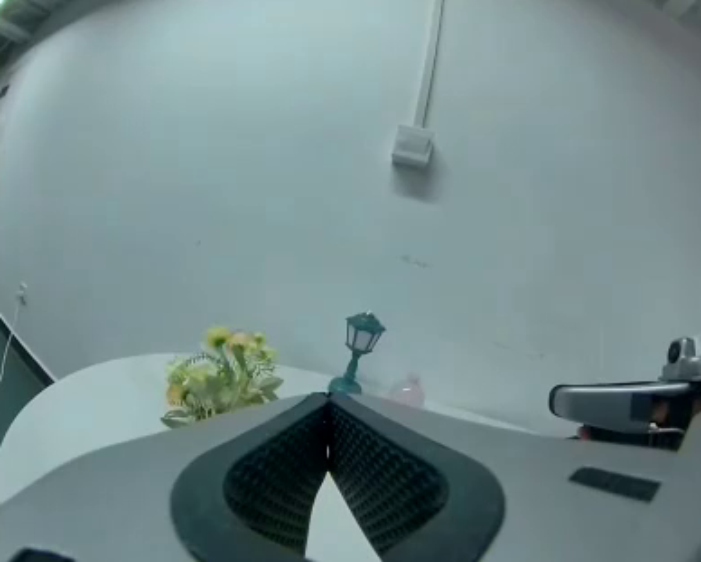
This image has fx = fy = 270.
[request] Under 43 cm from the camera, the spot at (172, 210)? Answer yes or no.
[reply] no
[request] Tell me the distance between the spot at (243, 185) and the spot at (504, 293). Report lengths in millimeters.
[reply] Roughly 731 mm in a straight line.
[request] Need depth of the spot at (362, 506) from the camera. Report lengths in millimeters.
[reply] 87 mm.
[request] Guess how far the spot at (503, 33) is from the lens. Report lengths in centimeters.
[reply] About 56.6 cm from the camera.
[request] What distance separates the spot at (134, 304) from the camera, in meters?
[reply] It's roughly 0.748 m from the lens.
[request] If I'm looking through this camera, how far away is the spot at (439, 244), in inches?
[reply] I'd say 24.9 in.
